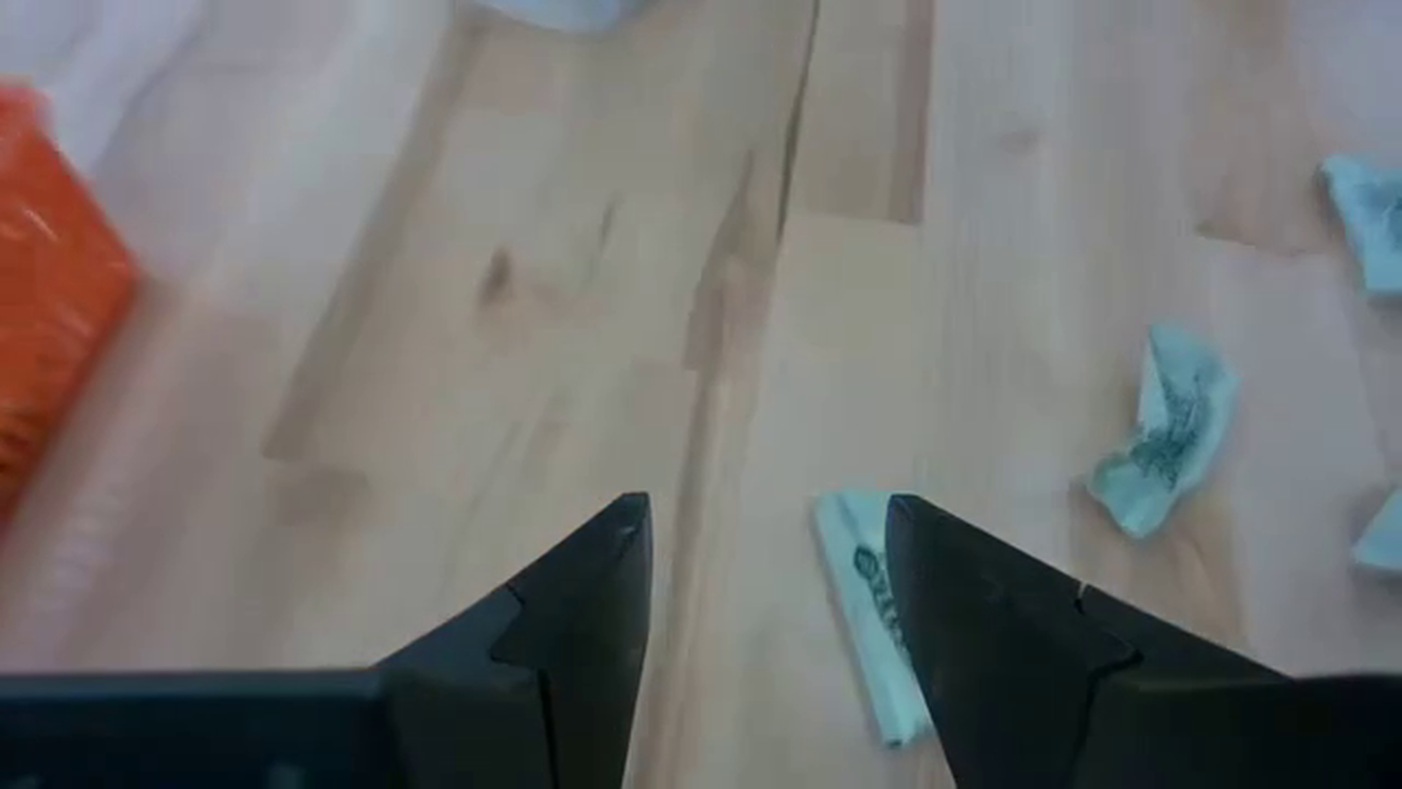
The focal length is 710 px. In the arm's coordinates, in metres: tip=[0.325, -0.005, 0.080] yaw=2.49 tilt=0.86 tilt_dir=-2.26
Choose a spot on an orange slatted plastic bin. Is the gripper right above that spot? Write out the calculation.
Orange slatted plastic bin: at (66, 259)
Spot straight below the gripper: (738, 627)
Offset right in the image ≈ -0.180 m
Offset up in the image ≈ 0.087 m
Image right, in the arm's axes = (cos(yaw), sin(yaw)) = (cos(2.49), sin(2.49)) = (-0.795, 0.606)
Image up, in the arm's axes = (-sin(yaw), cos(yaw)) = (-0.606, -0.795)
Move = offset right × image right + offset up × image up = -0.180 × (-0.795, 0.606) + 0.087 × (-0.606, -0.795) = (0.090, -0.178) m
New position = tip + move = (0.325, -0.005) + (0.090, -0.178) = (0.415, -0.183) m
Length of the move = √(0.090² + (-0.178)²) = 0.199 m
Lined up (within 0.02 m)? 0.199 ≥ 0.02, so no
